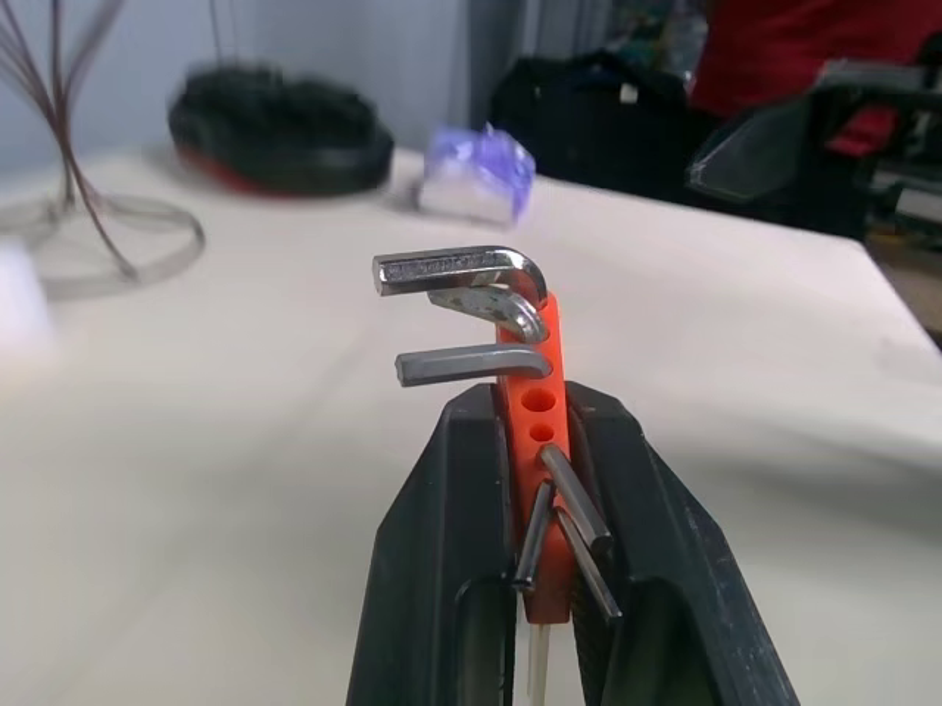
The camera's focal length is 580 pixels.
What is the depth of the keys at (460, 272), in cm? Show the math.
Physical span ≈ 2.4 cm
Endpoints: (372, 267), (543, 277)
Span in pixels = sqrt((543 - 372)^2 + (277 - 267)^2) = 171 px
Depth = focal length * physical span / span in pixels = 580 * 2.4 / 171 = 8.1 cm
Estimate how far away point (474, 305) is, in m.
0.083
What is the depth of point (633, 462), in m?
0.072
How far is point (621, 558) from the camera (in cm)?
6.0
